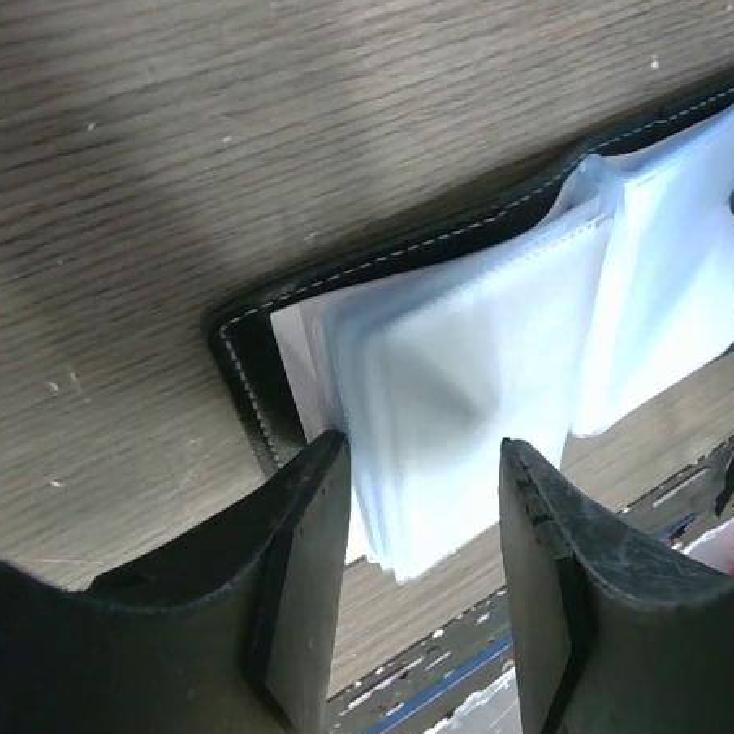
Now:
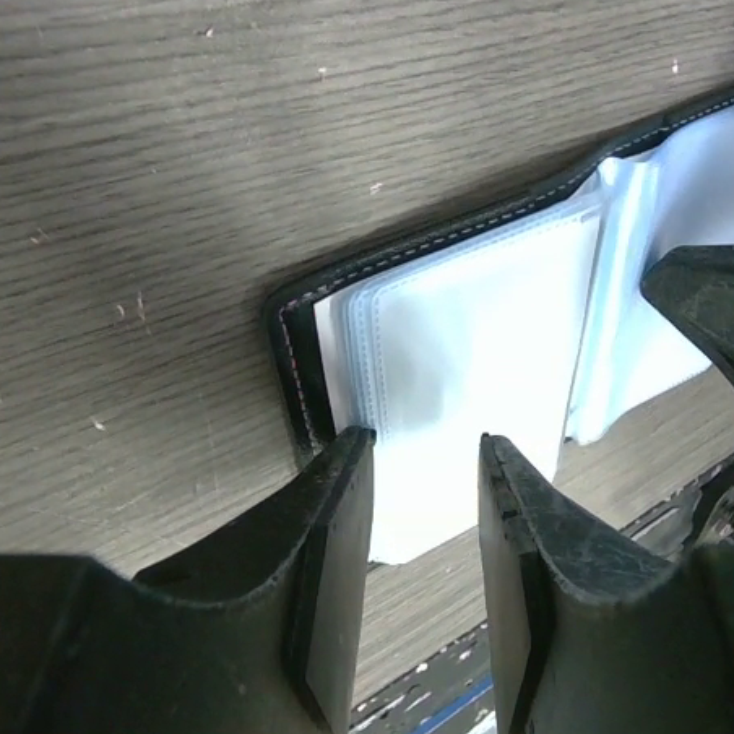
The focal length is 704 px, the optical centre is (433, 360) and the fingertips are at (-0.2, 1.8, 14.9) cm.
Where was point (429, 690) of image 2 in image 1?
[449, 650]
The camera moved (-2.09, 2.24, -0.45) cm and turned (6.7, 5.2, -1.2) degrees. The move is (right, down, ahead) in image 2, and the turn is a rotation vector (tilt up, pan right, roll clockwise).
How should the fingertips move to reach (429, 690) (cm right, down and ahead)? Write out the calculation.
Same point in image 1: (449, 650)
Lens distortion: small
Corrected for the turn = (449, 650) rotated by (-6.7, -5.2, 1.2) degrees = (377, 752)
Parallax in y = 752 - 690 = 62 px
Pixels from centre = 752 - 360 = 392 px
Depth = (focal length * move down - pixels from centre * move ahead) / parallax = (704 * 2.24 - 392 * (-0.45)) / 62 = (1576.96 - (-176.4)) / 62 = 1753.36 / 62 = 28.3 cm
Right of the camera = (x - centre x) * depth / focal length = (429 - 433) * 28.3 / 704 = -0.2 cm
Down from the camera = (y - centre y) * depth / focal length = (690 - 360) * 28.3 / 704 = 13.3 cm
From the fingertips = (right, down, depth) - fingertips = (-0.2, 13.3, 28.3) - (-0.2, 1.8, 14.9) = (0.0, 11.5, 13.4) cm
Would the fingertips close on that exact spot? no
